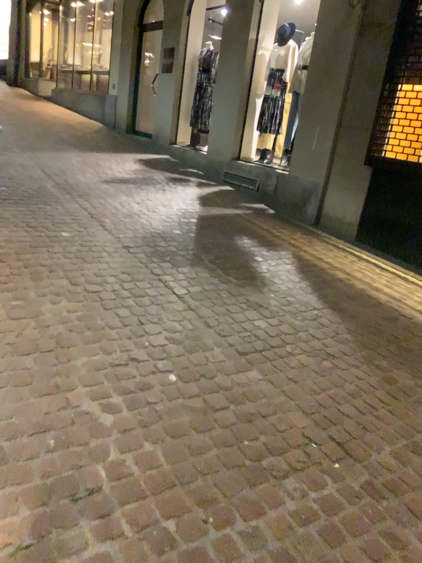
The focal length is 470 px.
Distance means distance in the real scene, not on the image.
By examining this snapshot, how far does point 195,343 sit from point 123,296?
0.62m

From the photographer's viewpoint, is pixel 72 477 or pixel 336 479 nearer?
pixel 72 477

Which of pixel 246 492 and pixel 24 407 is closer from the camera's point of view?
pixel 246 492

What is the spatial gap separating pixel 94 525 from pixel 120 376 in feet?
2.64

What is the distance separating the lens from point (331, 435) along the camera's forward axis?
2.09 metres

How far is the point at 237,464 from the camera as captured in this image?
1.82 meters

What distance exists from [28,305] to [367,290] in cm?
262

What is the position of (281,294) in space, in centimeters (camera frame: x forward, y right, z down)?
(347, 53, 14)

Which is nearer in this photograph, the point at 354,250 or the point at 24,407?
the point at 24,407

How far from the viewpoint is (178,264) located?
3.65 m

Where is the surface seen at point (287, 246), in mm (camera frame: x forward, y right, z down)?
(4582, 758, -283)

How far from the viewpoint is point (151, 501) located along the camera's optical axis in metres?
1.58

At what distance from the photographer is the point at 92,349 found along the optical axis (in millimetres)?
2344

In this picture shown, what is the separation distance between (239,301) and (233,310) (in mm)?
166

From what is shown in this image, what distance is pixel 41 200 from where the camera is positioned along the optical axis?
14.7ft

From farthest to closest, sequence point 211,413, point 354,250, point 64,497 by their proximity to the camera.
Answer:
point 354,250
point 211,413
point 64,497

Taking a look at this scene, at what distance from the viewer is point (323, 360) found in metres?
2.68

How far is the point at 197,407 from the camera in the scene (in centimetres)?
210

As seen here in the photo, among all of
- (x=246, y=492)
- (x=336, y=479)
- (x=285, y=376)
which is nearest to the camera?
(x=246, y=492)

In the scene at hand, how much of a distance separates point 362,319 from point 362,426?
4.15ft

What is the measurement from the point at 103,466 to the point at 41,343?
85 cm

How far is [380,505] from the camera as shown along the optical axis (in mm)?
1770

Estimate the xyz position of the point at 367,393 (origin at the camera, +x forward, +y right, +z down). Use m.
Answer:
(2.44, 0.82, 0.62)
